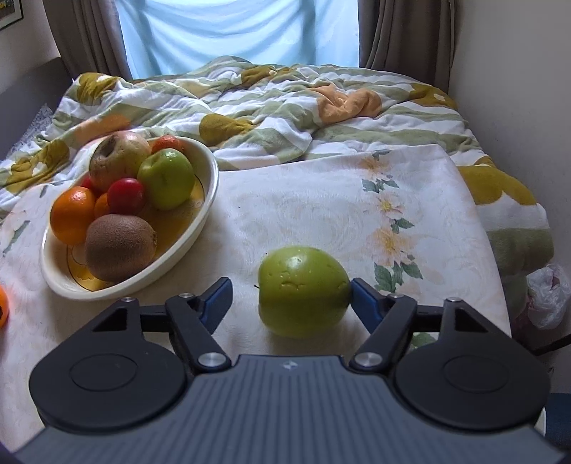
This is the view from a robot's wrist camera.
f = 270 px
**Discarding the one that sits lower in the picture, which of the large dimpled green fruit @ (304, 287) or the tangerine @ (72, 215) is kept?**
The tangerine.

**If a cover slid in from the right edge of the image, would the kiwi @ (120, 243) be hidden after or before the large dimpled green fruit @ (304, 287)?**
After.

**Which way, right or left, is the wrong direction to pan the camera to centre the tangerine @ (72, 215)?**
Right.

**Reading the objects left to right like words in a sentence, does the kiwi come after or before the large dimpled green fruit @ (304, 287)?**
Before.

